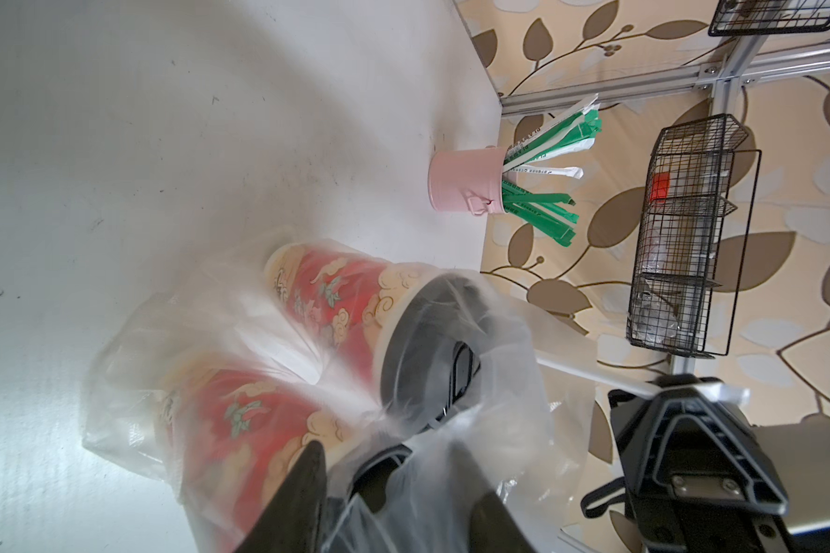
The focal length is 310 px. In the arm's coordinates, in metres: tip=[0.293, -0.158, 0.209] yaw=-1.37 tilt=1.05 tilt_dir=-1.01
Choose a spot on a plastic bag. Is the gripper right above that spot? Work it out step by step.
Plastic bag: pixel (125, 389)
Where the gripper would land: (127, 340)
Error right in the image ≈ -0.005 m
Error up in the image ≈ -0.029 m
Image right, in the arm's axes = (cos(yaw), sin(yaw)) = (cos(-1.37), sin(-1.37)) = (0.199, -0.980)
Image up, in the arm's axes = (-sin(yaw), cos(yaw)) = (0.980, 0.199)
Move = error right × image right + error up × image up = -0.005 × (0.199, -0.980) + (-0.029) × (0.980, 0.199) = (-0.029, -0.001) m
Target = tip + move = (0.293, -0.158) + (-0.029, -0.001) = (0.264, -0.159) m
Distance to move = √((-0.029)² + (-0.001)²) = 0.029 m
Lined up (within 0.02 m)? 0.029 ≥ 0.02, so no
